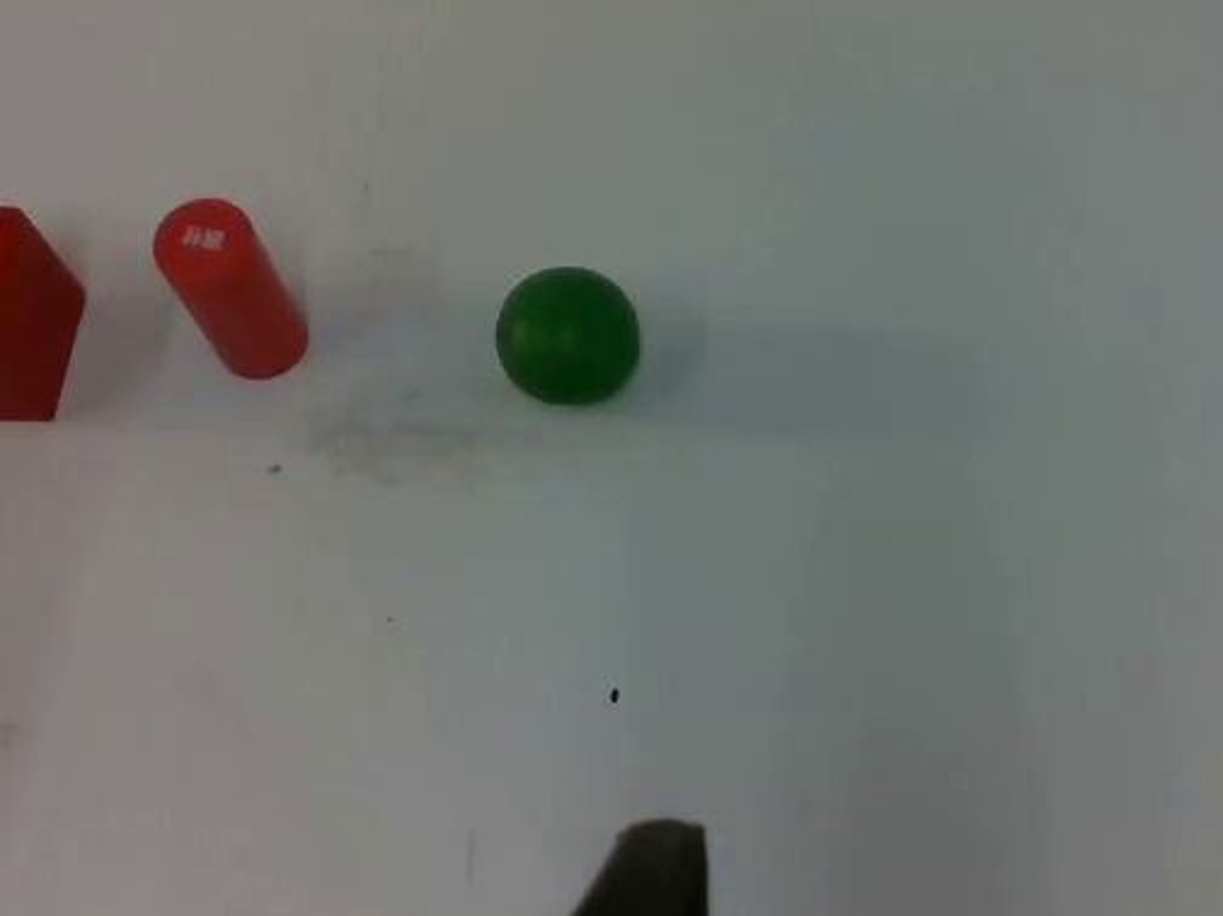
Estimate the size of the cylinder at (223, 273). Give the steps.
True size ≈ 6.3 cm
Opposite edges: (179, 206), (287, 369)
Apparent size = sqrt((287 - 179)^2 + (369 - 206)^2) = 196 px
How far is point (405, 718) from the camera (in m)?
0.434
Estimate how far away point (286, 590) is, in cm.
45.0
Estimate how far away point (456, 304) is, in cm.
49.3
